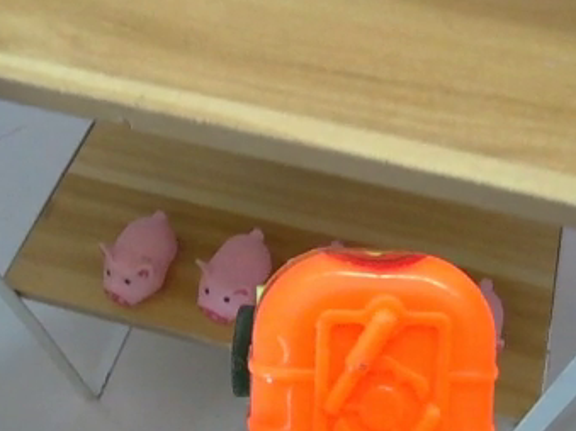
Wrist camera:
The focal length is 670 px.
The scene depth at the orange truck at column 371, row 396 is 63 mm.
Pixel column 7, row 150 lies at roughly 627 mm from the camera.
Pixel column 357, row 41 lies at roughly 213 mm from the camera.
The straight-line distance between pixel column 271, row 146 and the orange truck at column 371, row 396 is 141 mm.
